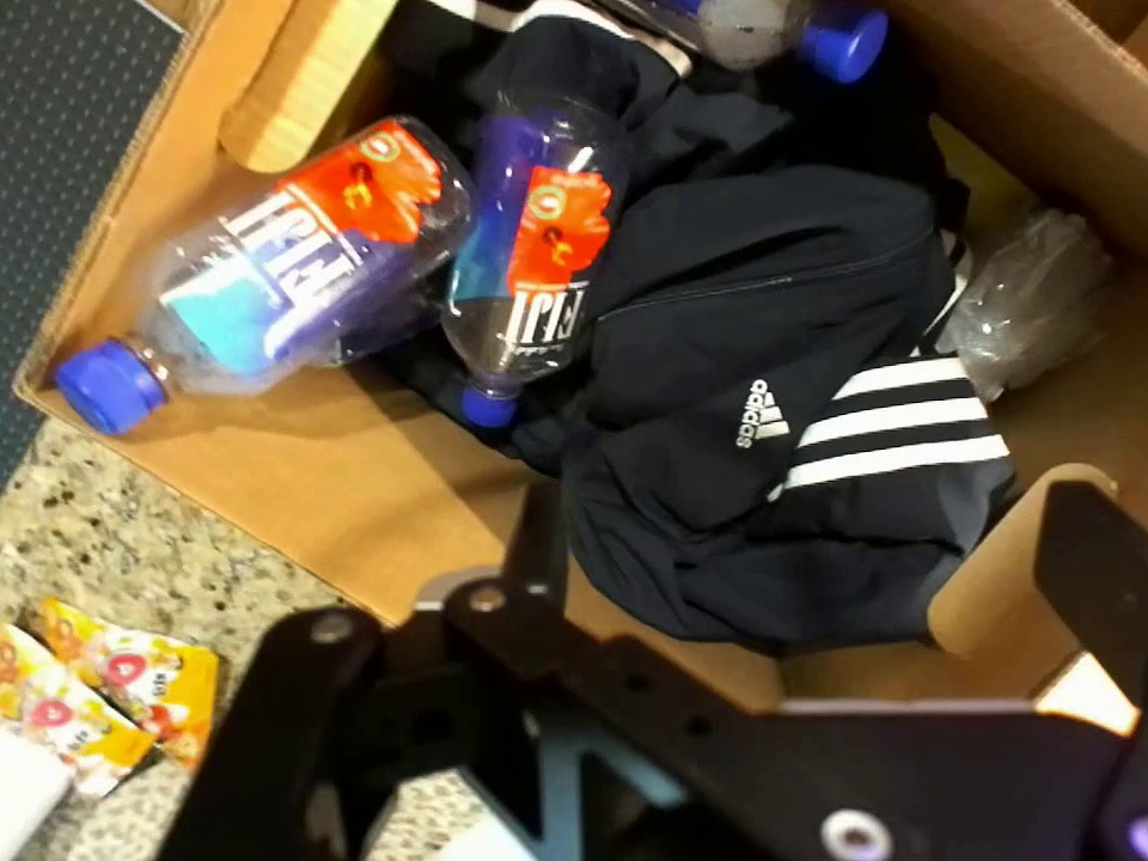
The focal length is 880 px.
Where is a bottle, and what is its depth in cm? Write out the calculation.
Position in the image: (297, 270)
Edges: (76, 408), (468, 188)
Apparent size = √((468 - 76)² + (408 - 188)²) = 450 px
Actual size ≈ 18.0 cm
Distance = focal length × actual size / apparent size = 880 × 18.0 / 450 = 35.2 cm
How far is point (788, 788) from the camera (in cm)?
7.4
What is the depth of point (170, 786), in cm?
54.9
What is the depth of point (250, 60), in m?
0.317
